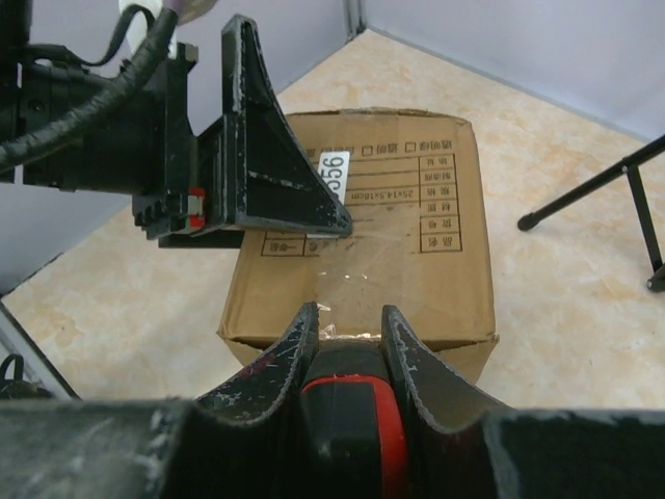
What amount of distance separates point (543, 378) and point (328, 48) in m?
0.690

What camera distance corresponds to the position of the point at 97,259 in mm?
589

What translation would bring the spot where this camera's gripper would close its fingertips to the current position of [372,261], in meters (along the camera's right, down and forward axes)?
(0.015, -0.015, 0.103)

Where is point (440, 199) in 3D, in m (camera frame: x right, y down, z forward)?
(0.065, -0.030, 0.267)

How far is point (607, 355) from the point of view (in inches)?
17.23

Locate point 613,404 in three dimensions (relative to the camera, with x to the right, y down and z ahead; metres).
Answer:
(0.272, 0.151, 0.410)

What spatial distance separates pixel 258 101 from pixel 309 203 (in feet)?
0.188

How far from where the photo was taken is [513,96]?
67.2 centimetres

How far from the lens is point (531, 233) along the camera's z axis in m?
0.531

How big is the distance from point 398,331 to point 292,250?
0.158m

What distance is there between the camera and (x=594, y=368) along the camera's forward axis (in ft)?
1.416

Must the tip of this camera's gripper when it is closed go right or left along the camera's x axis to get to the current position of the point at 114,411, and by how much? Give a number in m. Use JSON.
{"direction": "left", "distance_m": 0.025}

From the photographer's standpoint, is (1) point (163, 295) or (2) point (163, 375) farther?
(1) point (163, 295)

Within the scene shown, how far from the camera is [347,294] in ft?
0.793

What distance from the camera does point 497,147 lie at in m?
0.617

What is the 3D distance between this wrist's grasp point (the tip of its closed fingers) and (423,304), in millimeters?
93

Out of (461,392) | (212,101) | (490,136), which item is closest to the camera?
(461,392)

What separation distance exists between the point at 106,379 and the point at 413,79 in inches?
23.64

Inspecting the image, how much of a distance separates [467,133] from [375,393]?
0.826ft

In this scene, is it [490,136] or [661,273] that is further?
[490,136]

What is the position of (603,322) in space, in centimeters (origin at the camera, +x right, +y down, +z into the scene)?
(29.0, 7.8, 45.6)

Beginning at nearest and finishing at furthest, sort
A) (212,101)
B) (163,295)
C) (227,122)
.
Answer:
(227,122)
(163,295)
(212,101)

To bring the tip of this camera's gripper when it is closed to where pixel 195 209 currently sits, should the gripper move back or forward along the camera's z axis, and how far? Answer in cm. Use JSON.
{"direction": "forward", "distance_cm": 7.5}

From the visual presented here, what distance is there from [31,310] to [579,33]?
787 millimetres

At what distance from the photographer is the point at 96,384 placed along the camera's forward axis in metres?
0.495

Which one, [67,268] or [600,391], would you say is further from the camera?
[67,268]

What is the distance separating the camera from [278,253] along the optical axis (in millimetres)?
264
